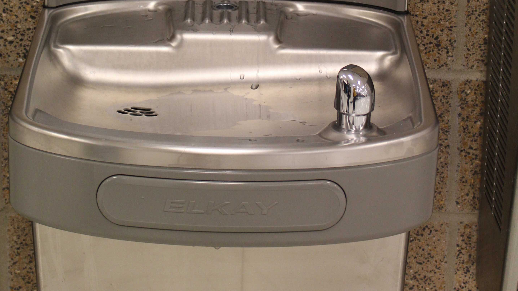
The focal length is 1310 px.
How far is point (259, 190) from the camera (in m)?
1.33
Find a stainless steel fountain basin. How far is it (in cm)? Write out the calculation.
Location: (218, 121)
Edges: (10, 118), (434, 129)
Size in the image = sqrt((434 - 10)^2 + (129 - 118)^2) = 424 px
Physical size: about 47.5 cm
Depth = focal length * physical size / size in the image = 1310 * 47.5 / 424 = 146.8 cm
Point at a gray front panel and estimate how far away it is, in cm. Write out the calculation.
Location: (359, 186)
Edges: (13, 193), (430, 204)
Size in the image = sqrt((430 - 13)^2 + (204 - 193)^2) = 417 px
Physical size: about 43.3 cm
Depth = focal length * physical size / size in the image = 1310 * 43.3 / 417 = 136.0 cm
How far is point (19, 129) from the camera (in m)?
1.38
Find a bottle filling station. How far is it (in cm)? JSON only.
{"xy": [227, 9], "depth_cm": 161.5}
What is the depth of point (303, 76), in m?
1.56
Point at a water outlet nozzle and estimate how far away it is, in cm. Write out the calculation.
Location: (354, 99)
Edges: (353, 133), (354, 66)
Size in the image = sqrt((354 - 353)^2 + (133 - 66)^2) = 67 px
Physical size: about 7.1 cm
Depth = focal length * physical size / size in the image = 1310 * 7.1 / 67 = 138.8 cm
